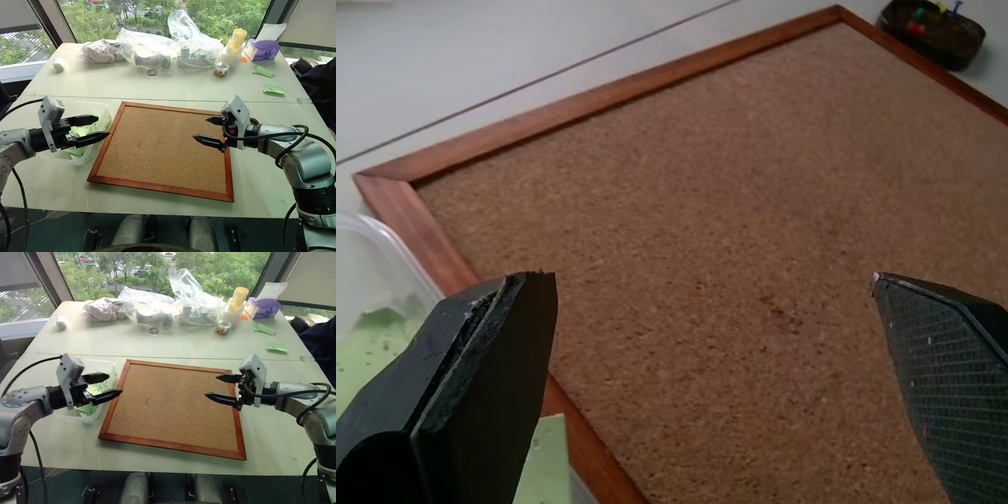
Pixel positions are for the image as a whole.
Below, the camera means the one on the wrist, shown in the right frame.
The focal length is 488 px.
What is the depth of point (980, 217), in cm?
28.7
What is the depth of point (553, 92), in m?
0.29
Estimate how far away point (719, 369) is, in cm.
19.8
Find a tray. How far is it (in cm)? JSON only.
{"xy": [933, 28], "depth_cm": 40.8}
